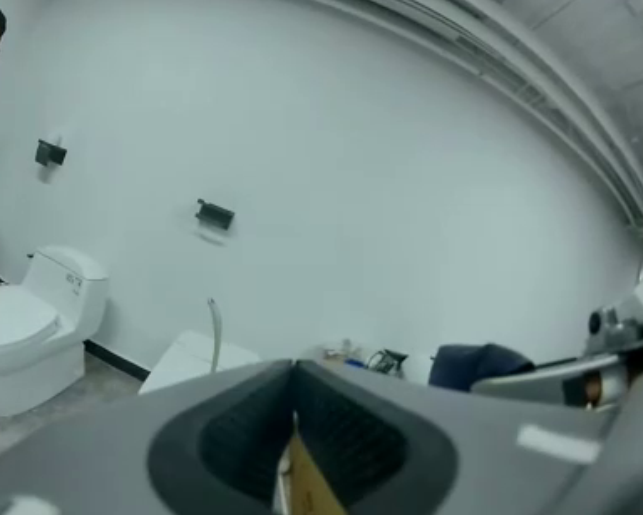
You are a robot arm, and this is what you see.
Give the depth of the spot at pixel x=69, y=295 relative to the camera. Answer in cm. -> The spot at pixel x=69, y=295 sits about 80.0 cm away.
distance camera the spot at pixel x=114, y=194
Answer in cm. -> It's 108.5 cm away.
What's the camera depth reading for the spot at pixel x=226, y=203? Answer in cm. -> Maybe 120.6 cm.
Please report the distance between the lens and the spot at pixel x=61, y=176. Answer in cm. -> 99.7 cm or so.
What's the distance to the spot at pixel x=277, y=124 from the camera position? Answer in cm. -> Depth: 120.6 cm.
